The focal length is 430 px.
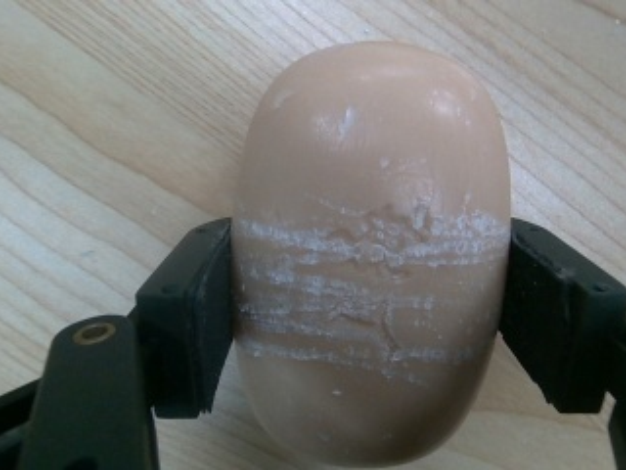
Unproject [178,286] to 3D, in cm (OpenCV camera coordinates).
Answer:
(-2.1, 0.8, 6.7)

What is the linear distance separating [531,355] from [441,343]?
20 millimetres

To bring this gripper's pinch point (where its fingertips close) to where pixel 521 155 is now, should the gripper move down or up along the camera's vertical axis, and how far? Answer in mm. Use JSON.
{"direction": "up", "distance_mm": 28}

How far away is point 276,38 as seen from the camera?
0.108m

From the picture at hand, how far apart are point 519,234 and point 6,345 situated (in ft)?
0.460

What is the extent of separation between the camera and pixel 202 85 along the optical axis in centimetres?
11.1

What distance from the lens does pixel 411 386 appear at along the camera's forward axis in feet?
0.239

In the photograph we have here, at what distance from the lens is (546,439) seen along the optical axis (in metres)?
0.124

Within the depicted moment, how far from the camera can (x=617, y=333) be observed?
6.6 cm

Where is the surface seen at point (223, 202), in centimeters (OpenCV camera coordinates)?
(-2.4, -0.9, 11.6)

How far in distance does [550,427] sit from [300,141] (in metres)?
0.117

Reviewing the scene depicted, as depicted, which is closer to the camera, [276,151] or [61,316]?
[276,151]

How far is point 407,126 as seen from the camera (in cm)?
6.8

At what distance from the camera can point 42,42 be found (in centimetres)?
11.1

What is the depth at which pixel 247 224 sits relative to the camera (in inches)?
2.95

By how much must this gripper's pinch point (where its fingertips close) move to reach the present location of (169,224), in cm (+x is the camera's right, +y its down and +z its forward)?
(-5.5, -0.9, 0.7)

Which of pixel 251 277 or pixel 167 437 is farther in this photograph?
pixel 167 437

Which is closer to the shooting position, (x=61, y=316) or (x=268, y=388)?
(x=268, y=388)

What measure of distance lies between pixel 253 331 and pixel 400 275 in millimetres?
28

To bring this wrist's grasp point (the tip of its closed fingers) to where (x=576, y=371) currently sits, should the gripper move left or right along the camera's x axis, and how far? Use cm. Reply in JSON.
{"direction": "right", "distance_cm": 2.8}

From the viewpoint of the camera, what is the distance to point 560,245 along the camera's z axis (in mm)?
78

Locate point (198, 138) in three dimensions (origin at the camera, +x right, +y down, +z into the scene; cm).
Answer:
(-3.0, -2.5, 11.4)

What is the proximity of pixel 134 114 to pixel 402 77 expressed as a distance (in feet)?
0.248

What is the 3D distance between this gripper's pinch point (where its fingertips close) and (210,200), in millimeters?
46

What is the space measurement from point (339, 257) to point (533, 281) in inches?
1.45
